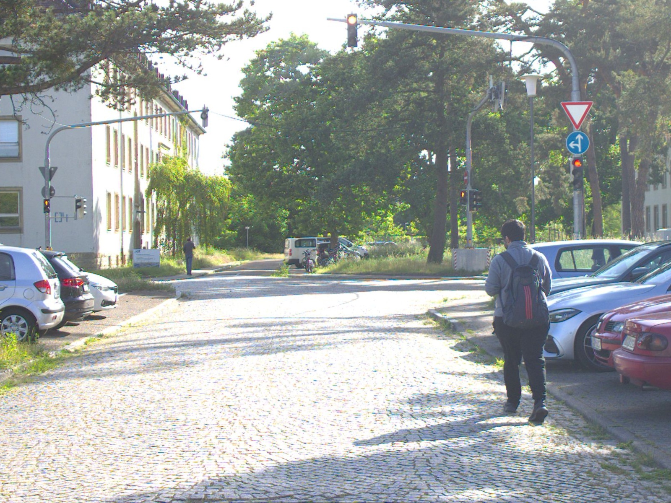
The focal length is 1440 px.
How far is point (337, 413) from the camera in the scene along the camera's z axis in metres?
12.5

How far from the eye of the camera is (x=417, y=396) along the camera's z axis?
1392 cm

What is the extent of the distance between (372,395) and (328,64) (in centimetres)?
6643

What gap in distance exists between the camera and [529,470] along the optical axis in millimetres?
9716

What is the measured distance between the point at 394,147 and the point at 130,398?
54.0m

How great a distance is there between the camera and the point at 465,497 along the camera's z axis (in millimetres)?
8602

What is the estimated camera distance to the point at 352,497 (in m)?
8.56

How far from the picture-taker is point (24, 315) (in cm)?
2099

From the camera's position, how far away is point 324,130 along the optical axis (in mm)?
75676

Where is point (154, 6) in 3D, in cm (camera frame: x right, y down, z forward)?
(-527, -710, 4176)

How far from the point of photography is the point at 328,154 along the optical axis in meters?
77.1

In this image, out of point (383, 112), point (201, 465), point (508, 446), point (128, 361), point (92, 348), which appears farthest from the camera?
point (383, 112)

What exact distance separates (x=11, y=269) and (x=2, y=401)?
23.0ft

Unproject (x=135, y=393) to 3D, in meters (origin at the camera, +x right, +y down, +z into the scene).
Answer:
(-1.99, 1.41, 14.31)

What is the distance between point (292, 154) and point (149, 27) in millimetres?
42050

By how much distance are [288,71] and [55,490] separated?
70443mm

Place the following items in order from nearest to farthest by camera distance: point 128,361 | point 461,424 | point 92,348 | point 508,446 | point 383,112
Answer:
point 508,446 → point 461,424 → point 128,361 → point 92,348 → point 383,112

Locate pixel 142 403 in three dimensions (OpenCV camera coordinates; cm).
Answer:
(-181, 141, 1343)

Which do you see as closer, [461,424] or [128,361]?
[461,424]

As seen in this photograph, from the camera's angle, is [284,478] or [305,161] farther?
[305,161]

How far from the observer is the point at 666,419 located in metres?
12.4

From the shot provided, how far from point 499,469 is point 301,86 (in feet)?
229

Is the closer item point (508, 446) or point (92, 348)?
point (508, 446)
